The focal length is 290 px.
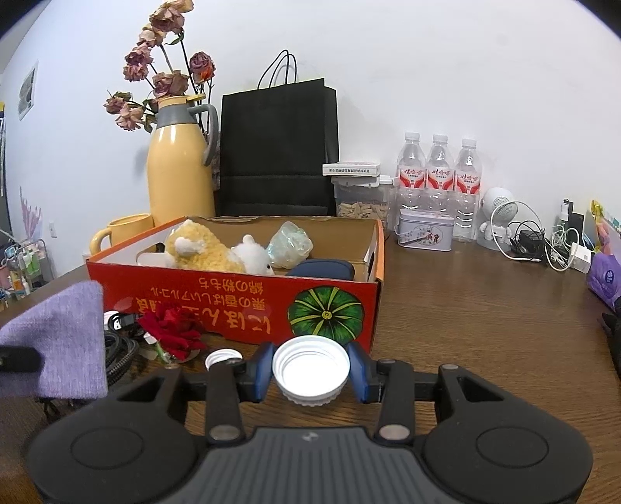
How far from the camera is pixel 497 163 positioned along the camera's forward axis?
511 millimetres

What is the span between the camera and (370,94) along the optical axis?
54.1 cm

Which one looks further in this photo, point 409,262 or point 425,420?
point 409,262

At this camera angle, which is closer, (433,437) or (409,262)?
(433,437)

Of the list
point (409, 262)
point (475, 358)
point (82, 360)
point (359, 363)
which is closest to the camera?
point (359, 363)

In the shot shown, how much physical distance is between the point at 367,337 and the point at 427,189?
0.449m

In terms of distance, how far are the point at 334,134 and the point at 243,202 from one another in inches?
9.89

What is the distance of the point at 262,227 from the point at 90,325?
31.1 cm

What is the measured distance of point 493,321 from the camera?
272mm

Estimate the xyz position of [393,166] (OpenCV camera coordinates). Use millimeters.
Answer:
(185, -253, 595)

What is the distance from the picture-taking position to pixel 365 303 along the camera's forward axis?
207 millimetres

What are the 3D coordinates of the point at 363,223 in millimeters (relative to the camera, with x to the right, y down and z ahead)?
(75, -82, 407)

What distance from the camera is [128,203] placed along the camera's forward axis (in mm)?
870

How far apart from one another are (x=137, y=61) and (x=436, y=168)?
698 mm

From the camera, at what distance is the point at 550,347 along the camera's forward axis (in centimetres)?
21.6

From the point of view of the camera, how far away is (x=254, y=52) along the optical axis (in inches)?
22.05

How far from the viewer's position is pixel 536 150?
461mm

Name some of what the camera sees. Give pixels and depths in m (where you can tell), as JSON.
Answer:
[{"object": "pouch", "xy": [58, 341]}, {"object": "white jar lid", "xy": [310, 368], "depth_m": 0.131}, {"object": "red cardboard box", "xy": [241, 294], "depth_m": 0.227}]
